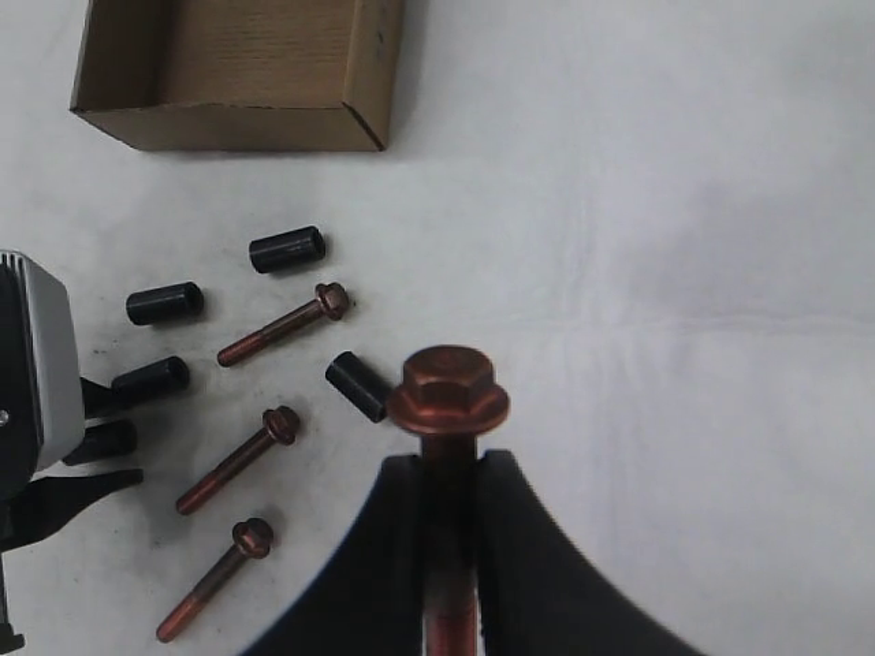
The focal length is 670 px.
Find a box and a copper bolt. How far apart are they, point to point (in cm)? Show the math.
Box: pixel (231, 67), depth ≈ 38.7 cm
Copper bolt: pixel (447, 392), depth ≈ 10.0 cm
Difference across the image ≈ 18.9 cm
Depth difference = 38.7 - 10.0 = 28.7 cm
Total distance = sqrt(difference across the image^2 + depth difference^2) = sqrt(18.9^2 + 28.7^2) = 34.4 cm
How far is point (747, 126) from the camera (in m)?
0.321
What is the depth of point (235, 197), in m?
0.371
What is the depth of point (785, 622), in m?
0.280
